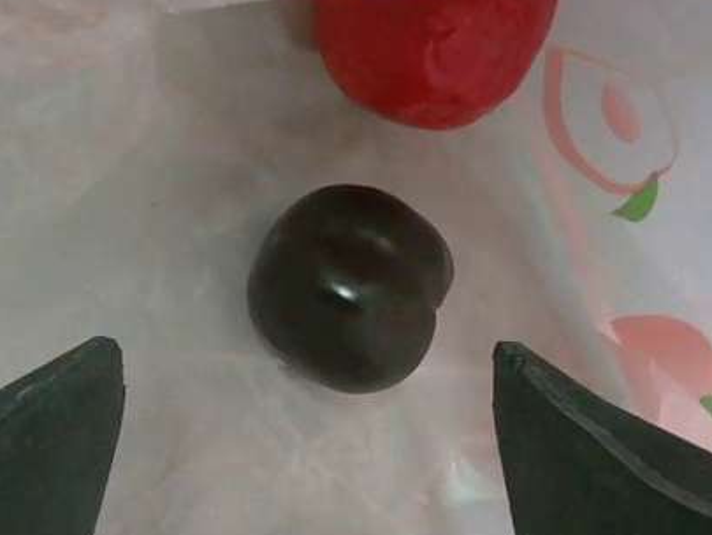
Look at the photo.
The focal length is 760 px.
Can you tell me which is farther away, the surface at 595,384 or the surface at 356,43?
the surface at 595,384
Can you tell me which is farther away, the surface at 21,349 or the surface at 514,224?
the surface at 514,224
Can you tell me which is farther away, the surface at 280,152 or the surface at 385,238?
the surface at 280,152
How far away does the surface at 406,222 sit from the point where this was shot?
approx. 9.2 inches
